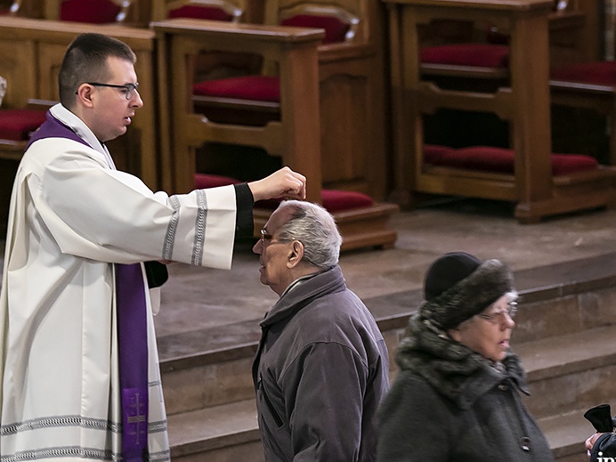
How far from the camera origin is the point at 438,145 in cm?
1620

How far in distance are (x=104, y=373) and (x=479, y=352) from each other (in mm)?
1773

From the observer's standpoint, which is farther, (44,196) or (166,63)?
(166,63)

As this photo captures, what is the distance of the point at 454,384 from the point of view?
201 inches

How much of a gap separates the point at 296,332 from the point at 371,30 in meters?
8.69

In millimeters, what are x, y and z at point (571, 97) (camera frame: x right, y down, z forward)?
(1490, -754, 15516)

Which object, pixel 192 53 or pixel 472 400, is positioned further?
pixel 192 53

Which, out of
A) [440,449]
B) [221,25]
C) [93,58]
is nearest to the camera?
[440,449]

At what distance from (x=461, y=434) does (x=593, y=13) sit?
11722mm

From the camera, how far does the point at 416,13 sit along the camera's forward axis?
1473 centimetres

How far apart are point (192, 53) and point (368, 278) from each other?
1.70 metres

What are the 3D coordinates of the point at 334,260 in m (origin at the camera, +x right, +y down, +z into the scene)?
(0.06, 0.07, 6.23)

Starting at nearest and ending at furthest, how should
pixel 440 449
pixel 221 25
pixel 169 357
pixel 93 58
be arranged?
pixel 440 449
pixel 93 58
pixel 169 357
pixel 221 25

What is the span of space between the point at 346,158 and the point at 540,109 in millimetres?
1042

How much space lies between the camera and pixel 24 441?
6775mm

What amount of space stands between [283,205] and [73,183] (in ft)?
2.14

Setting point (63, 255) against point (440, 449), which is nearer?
point (440, 449)

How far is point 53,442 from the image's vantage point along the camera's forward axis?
6751 millimetres

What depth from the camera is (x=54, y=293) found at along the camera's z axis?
22.2 feet

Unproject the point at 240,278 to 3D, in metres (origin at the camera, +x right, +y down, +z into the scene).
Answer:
(-0.31, 0.22, 12.58)

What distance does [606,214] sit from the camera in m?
14.8

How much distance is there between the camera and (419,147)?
49.1 ft

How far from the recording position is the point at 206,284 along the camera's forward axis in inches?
491
